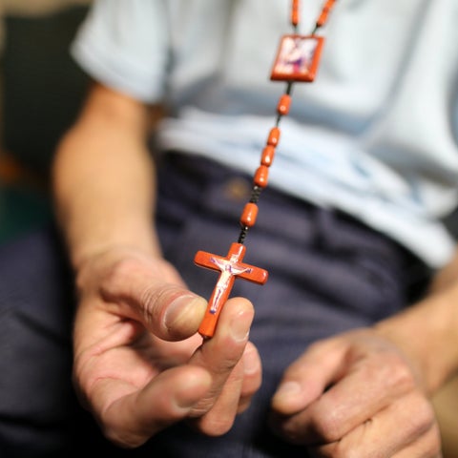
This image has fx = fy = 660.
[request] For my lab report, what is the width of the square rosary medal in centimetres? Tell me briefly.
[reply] Probably around 2.7 centimeters.
